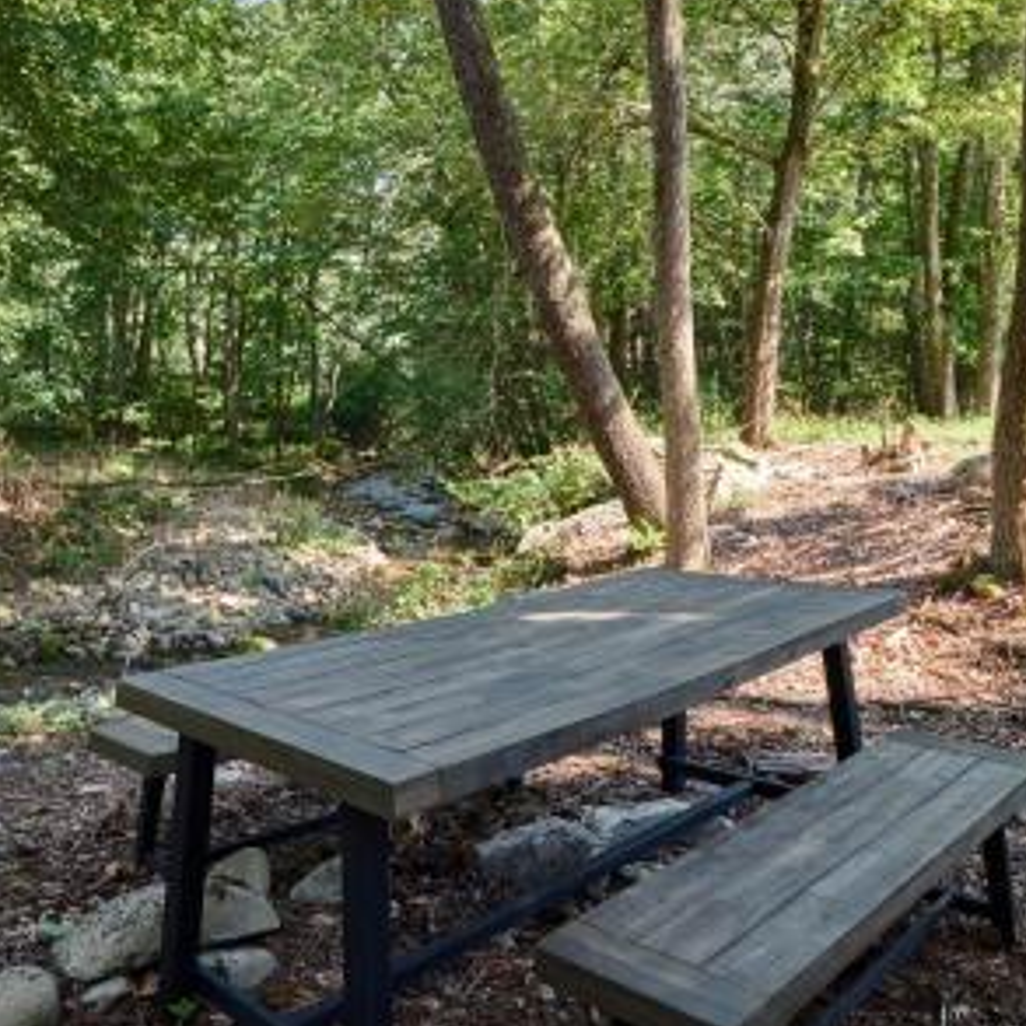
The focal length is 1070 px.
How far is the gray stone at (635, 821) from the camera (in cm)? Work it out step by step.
Endpoints: (580, 818), (689, 805)
Actual span ≈ 35.5 cm
Span in the image = √((689 - 580)² + (818 - 805)²) = 110 px
Distance from the camera = focal length · actual span / span in the image = 1070 · 35.5 / 110 = 345.3 cm
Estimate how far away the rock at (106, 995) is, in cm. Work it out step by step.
Endpoints: (81, 1006), (131, 981)
Actual span ≈ 13.5 cm
Span in the image = √((131 - 81)² + (1006 - 981)²) = 56 px
Distance from the camera = focal length · actual span / span in the image = 1070 · 13.5 / 56 = 257.9 cm
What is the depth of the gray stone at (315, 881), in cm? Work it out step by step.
Endpoints: (289, 891), (342, 891)
Actual span ≈ 15.2 cm
Span in the image = 342 - 289 = 53 px
Distance from the camera = focal length · actual span / span in the image = 1070 · 15.2 / 53 = 306.9 cm
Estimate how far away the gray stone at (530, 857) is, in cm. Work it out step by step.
Endpoints: (478, 871), (595, 833)
Actual span ≈ 36.3 cm
Span in the image = √((595 - 478)² + (871 - 833)²) = 123 px
Distance from the camera = focal length · actual span / span in the image = 1070 · 36.3 / 123 = 315.8 cm
